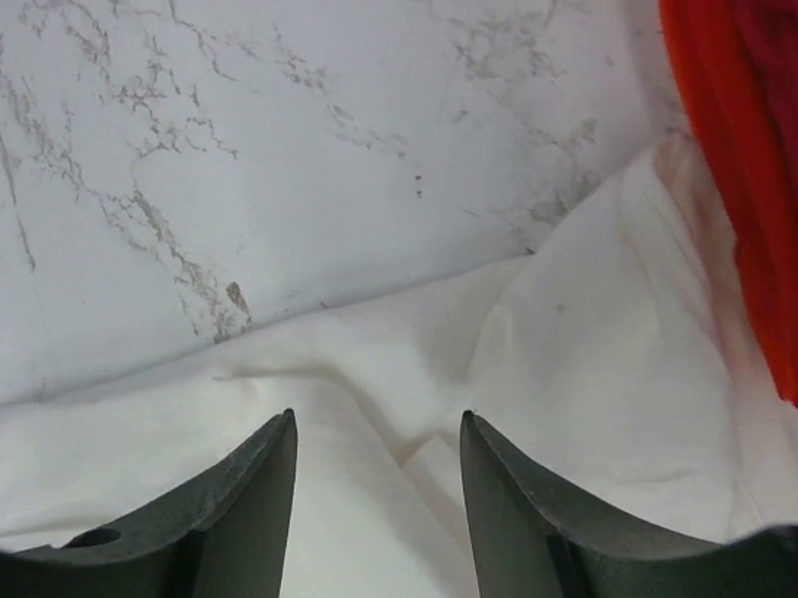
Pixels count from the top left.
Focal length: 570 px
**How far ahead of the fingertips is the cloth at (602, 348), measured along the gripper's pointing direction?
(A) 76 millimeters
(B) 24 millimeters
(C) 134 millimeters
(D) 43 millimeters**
D

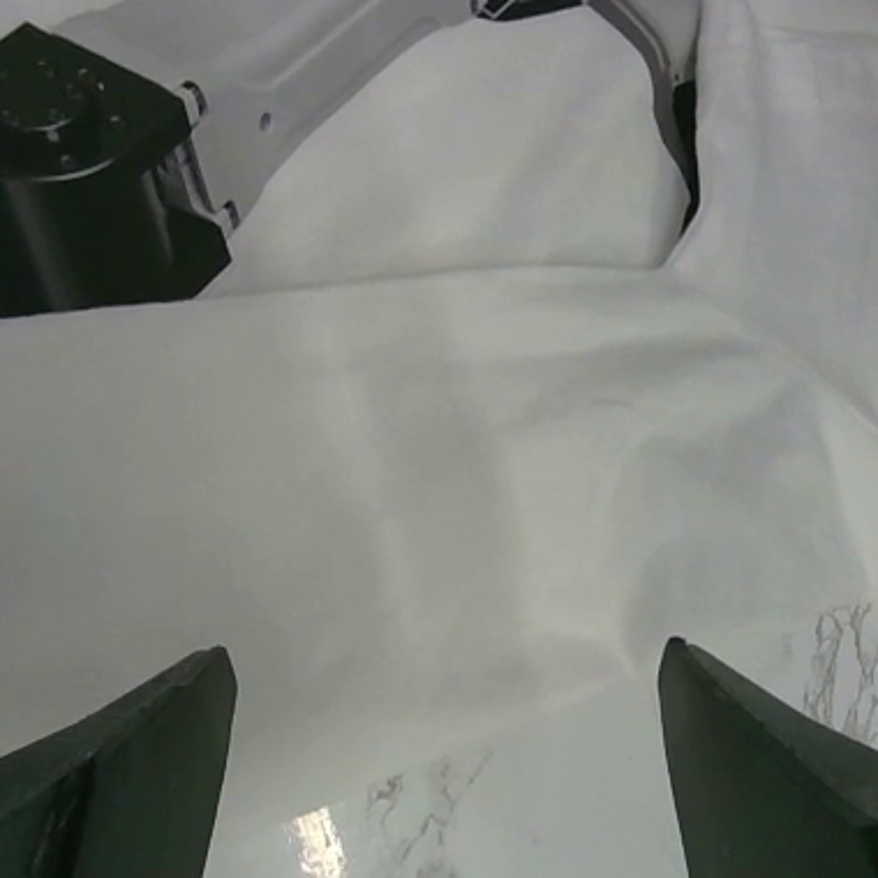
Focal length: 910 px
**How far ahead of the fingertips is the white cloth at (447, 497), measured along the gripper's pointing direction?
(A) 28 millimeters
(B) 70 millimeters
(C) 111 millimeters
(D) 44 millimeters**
B

